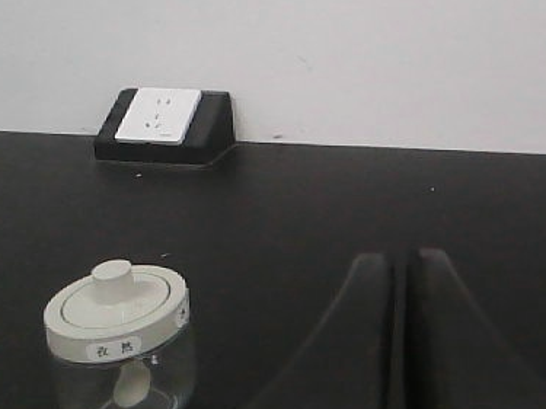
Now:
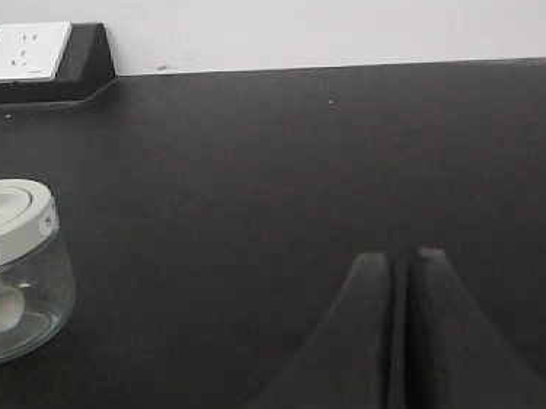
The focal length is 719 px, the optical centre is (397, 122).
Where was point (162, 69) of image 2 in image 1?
[277, 137]
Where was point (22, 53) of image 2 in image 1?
[156, 116]
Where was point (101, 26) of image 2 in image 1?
[227, 96]
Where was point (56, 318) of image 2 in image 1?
[177, 400]
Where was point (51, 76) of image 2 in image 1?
[180, 140]
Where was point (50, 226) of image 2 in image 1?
[183, 318]
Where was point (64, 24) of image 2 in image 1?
[195, 91]
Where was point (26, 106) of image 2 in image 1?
[155, 166]
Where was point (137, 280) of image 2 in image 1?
[250, 366]
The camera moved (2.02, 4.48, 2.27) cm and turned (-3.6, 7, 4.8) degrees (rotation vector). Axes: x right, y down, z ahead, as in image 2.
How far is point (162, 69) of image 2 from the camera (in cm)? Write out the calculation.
In image 1: (277, 137)
Lens distortion: small
With the camera's turn undone = (277, 137) rotated by (3.6, -7, -4.8) degrees = (184, 106)
Disparity in y = 106 − 69 = 37 px
Pixels from centre = 106 − 122 = -16 px
Depth = (focal length × move down − pixels from centre × move ahead) ÷ disparity = (719 × 4.48 − (-16) × 2.27) ÷ 37 = (3221.12 − (-36.32)) ÷ 37 = 3257.44 ÷ 37 = 88.0 cm
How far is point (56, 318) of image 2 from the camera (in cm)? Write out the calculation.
In image 1: (177, 400)
Lens distortion: small
With the camera's turn undone = (177, 400) rotated by (3.6, -7, -4.8) degrees = (106, 381)
Disparity in y = 381 − 318 = 63 px
Pixels from centre = 381 − 122 = 259 px
Depth = (focal length × move down − pixels from centre × move ahead) ÷ disparity = (719 × 4.48 − 259 × 2.27) ÷ 63 = (3221.12 − 587.93) ÷ 63 = 2633.19 ÷ 63 = 41.8 cm
